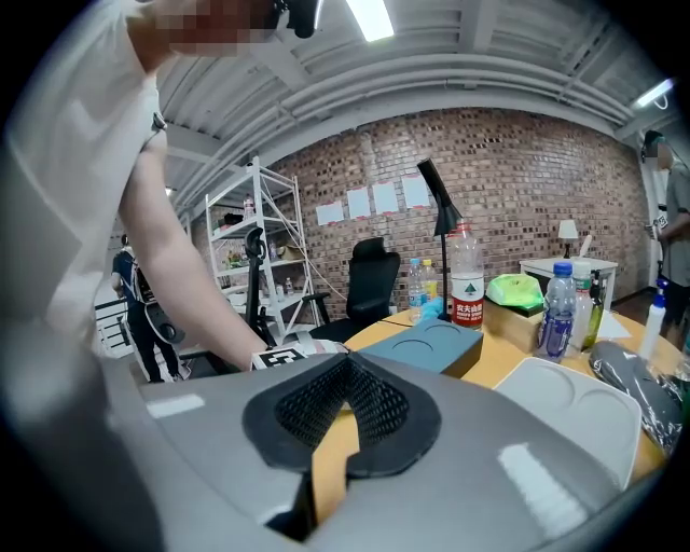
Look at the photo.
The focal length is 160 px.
The 3D distance between the spot at (468, 270) and the spot at (441, 139) comes to 1.49 m.
For the spot at (294, 150) versus the spot at (441, 139), closer to the camera is the spot at (441, 139).
In this image, the depth of the spot at (256, 286) is roughly 0.73 m.
Straight-line distance, the spot at (487, 212) to the spot at (376, 219): 0.99 m.
Seen from the camera, the spot at (336, 209) lies at a depth of 1.56 m.
The distance between the camera and the spot at (487, 212) comes out to 1.08 m.
